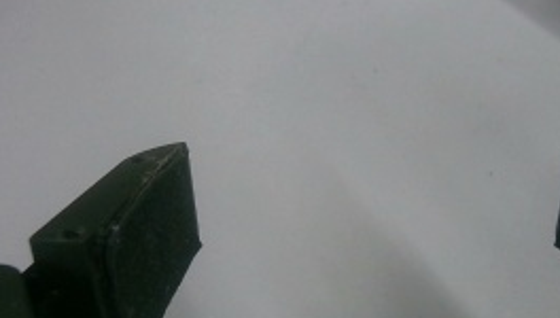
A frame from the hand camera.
### Determine whether the spot at <208, 249> is located at a distance greater than 20 centimetres from the camera. Write 1 for yes and 0 for no.
0

### Guess how far the spot at <230, 306> is from the lens. A rough figure will do.
Approximately 15 centimetres.

### Give the depth of the spot at <438, 278> relative to the camera. A rough figure will do.
Approximately 14 centimetres.

### The spot at <327, 295> is how far from the camera? A rough figure will do.
Approximately 15 centimetres.

### Looking at this photo, is the spot at <211, 238> farther from the camera than the spot at <234, 92>? Write 1 for yes and 0 for no.
0

### how far away is the spot at <155, 263> from the camera in this shot
A rough figure will do.
Approximately 8 centimetres.

### How far is it from the spot at <155, 263> over to the spot at <230, 306>? A rough figure will do.
Approximately 7 centimetres.

